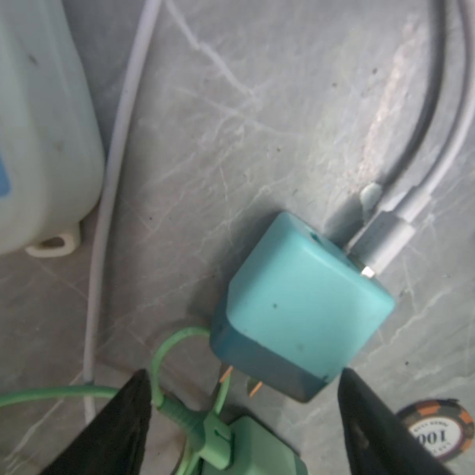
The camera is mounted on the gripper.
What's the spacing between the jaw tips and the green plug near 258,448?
3.9 cm
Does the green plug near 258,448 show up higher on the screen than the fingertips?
no
